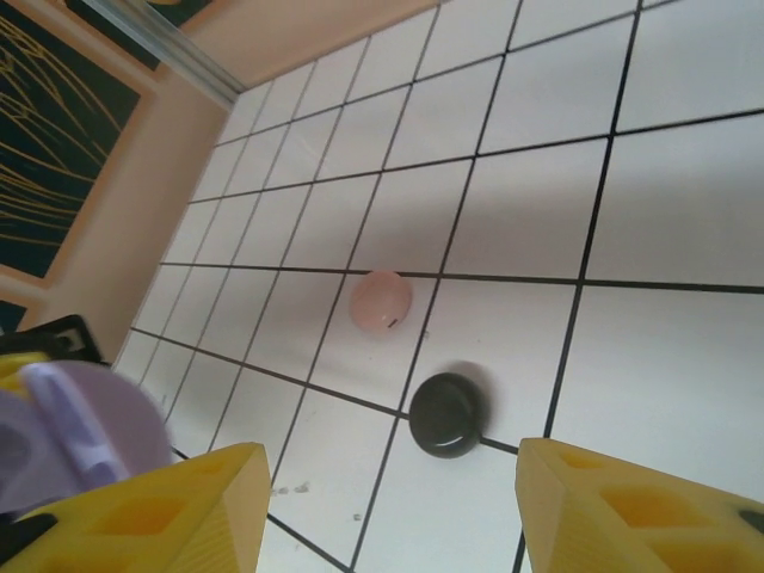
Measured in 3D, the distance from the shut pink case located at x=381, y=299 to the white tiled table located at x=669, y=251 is 17.9 cm.
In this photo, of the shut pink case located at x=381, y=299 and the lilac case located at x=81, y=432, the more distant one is the shut pink case.
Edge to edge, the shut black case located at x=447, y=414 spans 4.7 cm.
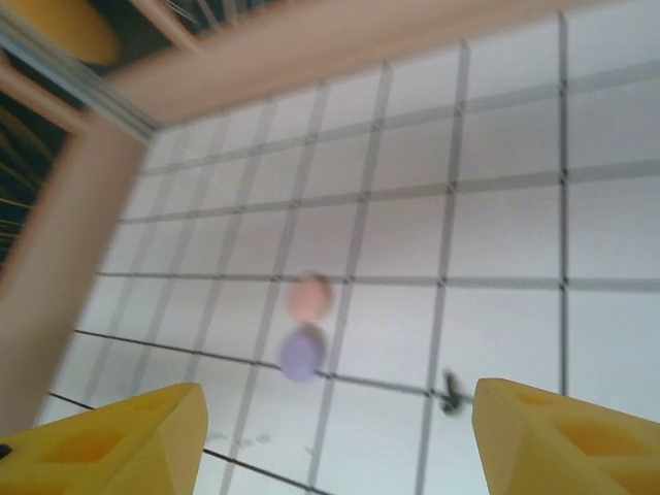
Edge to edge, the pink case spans 4.8 cm.
